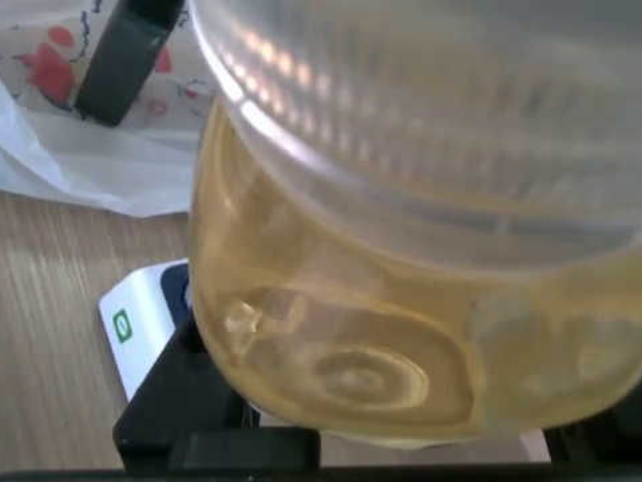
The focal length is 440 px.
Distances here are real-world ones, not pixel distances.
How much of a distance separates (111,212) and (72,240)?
0.116 ft

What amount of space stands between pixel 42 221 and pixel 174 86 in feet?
0.63

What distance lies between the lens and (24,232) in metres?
0.28

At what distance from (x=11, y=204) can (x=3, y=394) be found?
4.56 inches

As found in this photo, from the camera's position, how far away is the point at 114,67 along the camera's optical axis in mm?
316

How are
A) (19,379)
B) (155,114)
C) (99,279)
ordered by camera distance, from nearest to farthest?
(19,379) < (99,279) < (155,114)

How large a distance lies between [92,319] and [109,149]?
13.3 cm

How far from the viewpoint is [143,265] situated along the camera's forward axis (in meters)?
0.32

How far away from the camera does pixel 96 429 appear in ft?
0.82

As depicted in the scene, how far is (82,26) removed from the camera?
343 mm

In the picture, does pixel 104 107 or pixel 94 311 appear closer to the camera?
pixel 94 311

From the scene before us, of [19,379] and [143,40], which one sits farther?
[143,40]

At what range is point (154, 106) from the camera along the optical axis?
394mm

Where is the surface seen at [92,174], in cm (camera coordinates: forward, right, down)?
(28.1, -14.3, -4.2)

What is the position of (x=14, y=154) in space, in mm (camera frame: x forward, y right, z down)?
(257, -176, -50)

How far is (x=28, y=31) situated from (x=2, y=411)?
26.3cm

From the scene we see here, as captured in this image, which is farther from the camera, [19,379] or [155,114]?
[155,114]

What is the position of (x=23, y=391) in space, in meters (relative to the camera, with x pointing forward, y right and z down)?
(0.238, -0.157, 0.080)

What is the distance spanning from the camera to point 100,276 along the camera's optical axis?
0.960ft

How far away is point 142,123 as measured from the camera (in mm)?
377

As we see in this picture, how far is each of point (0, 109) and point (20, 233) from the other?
0.247 feet

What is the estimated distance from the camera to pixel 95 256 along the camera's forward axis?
298 millimetres

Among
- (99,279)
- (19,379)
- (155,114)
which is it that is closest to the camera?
(19,379)
